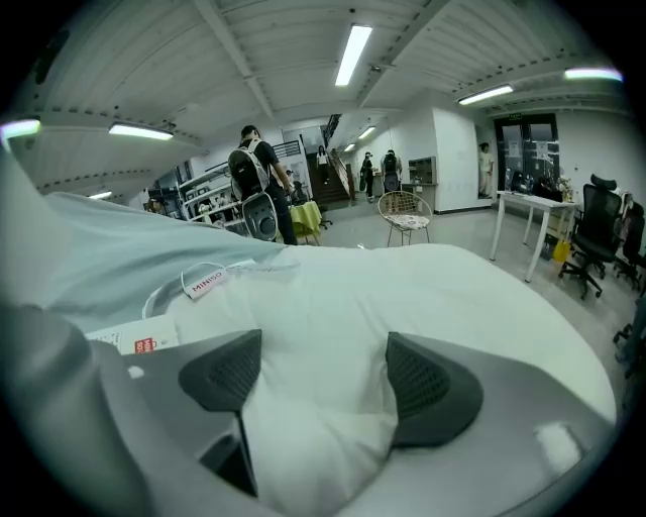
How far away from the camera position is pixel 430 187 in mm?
2836

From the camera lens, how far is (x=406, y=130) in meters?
2.947

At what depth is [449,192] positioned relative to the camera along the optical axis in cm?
270.5

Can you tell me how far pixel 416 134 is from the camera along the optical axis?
2.703m

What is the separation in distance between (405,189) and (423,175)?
2.159 feet

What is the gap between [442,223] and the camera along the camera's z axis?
94.86 inches

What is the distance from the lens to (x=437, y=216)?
109.55 inches

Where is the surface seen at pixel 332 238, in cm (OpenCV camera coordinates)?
(20.2, -34.5, 265.8)

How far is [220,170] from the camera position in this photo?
2.778 metres

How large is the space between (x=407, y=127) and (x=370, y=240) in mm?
3435

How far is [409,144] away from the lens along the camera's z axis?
3.065 meters

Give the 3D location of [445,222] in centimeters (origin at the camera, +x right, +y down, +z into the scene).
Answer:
(239.2, -68.8, 241.5)

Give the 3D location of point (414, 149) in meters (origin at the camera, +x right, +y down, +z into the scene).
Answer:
(2.311, -2.691, 2.961)

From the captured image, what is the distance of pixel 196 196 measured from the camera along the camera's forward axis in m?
2.873
